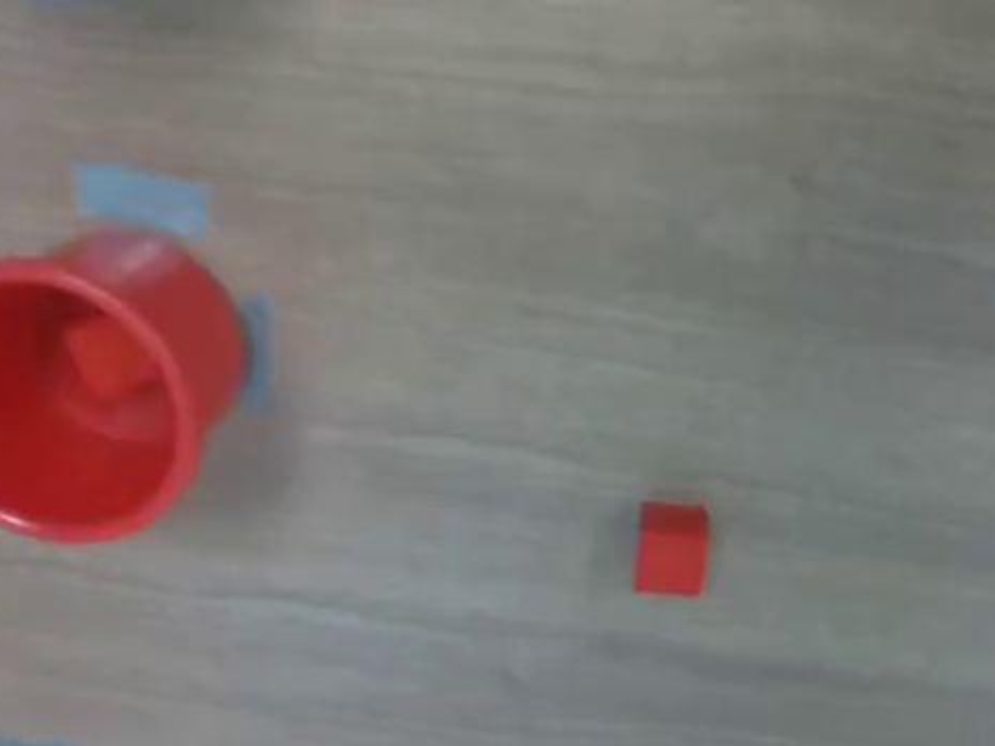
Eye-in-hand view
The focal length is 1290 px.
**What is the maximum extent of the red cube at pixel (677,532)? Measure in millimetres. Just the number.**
34

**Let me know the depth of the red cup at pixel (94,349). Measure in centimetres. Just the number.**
44.1

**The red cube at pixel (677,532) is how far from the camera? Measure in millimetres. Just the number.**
471

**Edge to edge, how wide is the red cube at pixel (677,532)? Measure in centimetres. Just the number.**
2.4

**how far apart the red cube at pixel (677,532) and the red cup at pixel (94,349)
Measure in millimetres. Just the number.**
209

